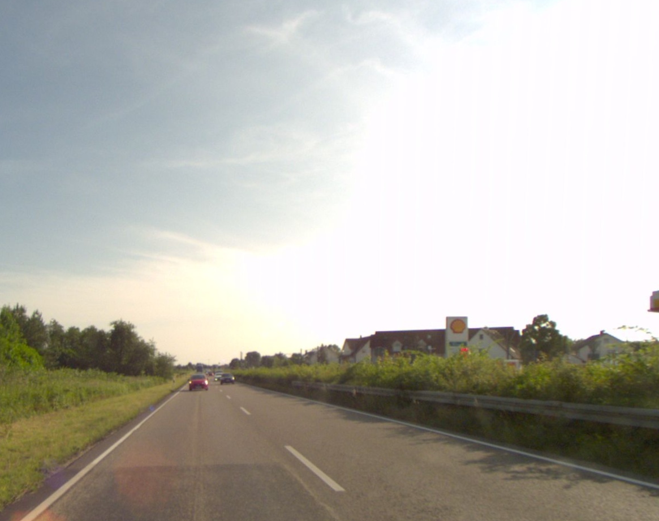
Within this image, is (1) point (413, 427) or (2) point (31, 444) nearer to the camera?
(2) point (31, 444)

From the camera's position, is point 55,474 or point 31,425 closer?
point 55,474

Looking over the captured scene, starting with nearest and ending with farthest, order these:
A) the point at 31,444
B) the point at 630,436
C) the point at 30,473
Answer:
1. the point at 30,473
2. the point at 630,436
3. the point at 31,444

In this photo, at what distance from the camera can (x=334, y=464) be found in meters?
8.54

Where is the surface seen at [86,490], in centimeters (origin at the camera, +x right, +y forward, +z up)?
(-345, 637, -321)

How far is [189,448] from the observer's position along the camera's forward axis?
1033 centimetres

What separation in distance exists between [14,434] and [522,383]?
1377cm

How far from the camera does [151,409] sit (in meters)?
22.5

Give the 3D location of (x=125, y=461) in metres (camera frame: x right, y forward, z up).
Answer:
(-3.75, 8.56, -3.65)

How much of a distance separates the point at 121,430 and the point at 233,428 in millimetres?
3586

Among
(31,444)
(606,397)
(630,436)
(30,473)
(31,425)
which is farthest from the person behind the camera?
(31,425)

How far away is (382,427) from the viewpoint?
1381 centimetres

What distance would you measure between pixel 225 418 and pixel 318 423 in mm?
3721

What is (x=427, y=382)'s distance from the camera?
16.3 metres

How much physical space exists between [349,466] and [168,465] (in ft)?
10.4

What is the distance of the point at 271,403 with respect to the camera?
23277mm

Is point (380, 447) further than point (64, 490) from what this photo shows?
Yes

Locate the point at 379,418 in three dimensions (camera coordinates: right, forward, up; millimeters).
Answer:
(1436, 15884, -4756)

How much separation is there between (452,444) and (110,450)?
7.16 m

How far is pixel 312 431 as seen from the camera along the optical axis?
506 inches

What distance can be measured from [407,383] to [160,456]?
907cm

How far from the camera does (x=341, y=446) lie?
34.3 feet

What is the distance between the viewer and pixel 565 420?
1015cm
